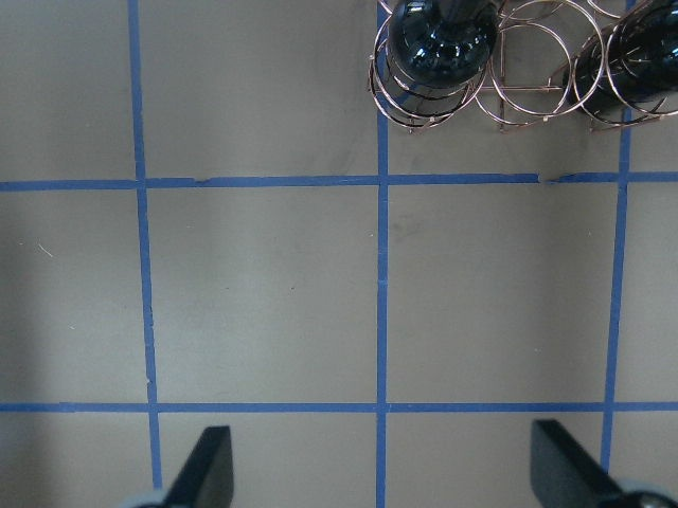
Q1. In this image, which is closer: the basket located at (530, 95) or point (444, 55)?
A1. That would be point (444, 55).

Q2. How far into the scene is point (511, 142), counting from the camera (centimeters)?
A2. Around 48.0 centimeters.

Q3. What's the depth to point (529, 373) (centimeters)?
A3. 50.9 centimeters.

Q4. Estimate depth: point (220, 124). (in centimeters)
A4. That's 48.5 centimeters.

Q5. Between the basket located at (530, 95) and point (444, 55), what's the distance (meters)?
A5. Looks like 0.207 meters.

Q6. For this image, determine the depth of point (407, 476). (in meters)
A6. That's 0.527 meters.

